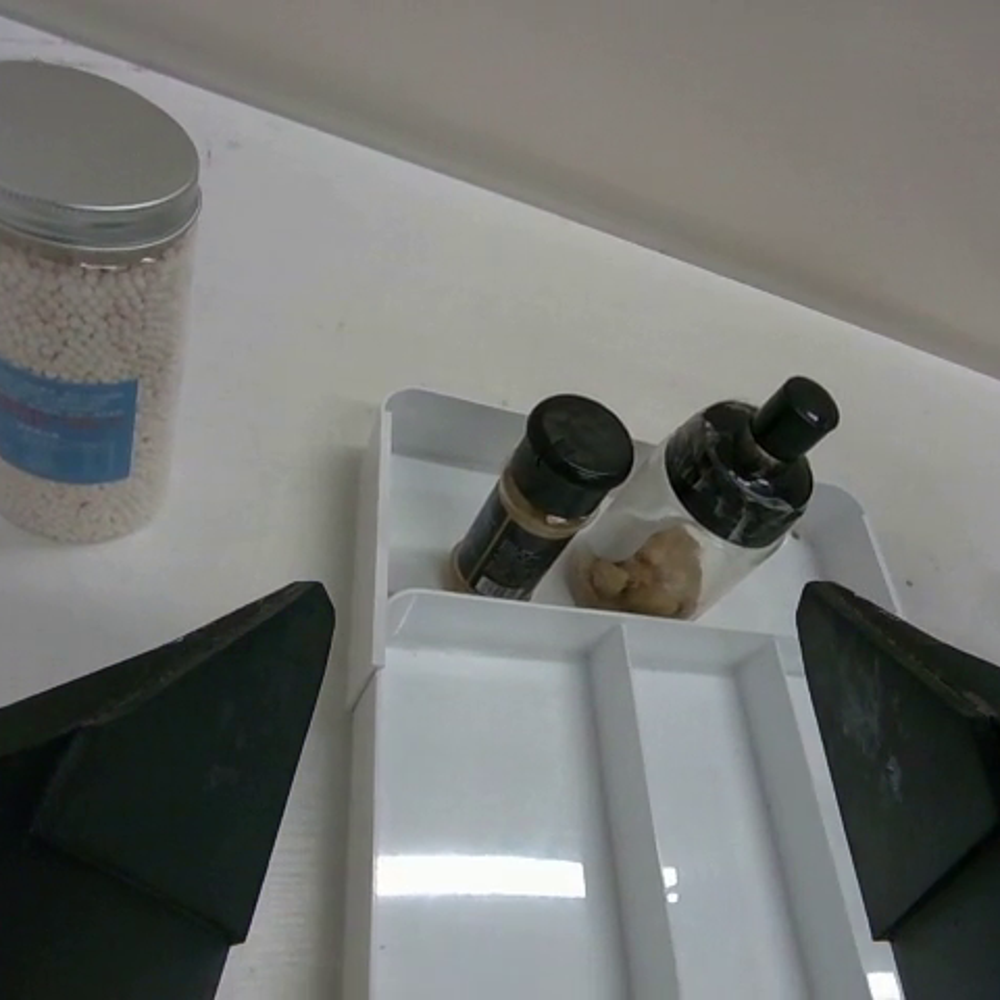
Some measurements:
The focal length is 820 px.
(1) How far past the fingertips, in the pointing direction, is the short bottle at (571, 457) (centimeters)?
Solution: About 10.8 cm, forward only.
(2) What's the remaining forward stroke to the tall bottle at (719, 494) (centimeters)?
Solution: 11.8 cm or so.
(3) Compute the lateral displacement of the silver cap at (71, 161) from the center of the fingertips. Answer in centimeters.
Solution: 12.3 cm left or so.
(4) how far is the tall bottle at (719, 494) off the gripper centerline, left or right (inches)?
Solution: Close to 2.2 in right.
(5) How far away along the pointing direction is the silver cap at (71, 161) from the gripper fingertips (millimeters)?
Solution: 111 mm forward.
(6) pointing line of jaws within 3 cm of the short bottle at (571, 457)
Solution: no
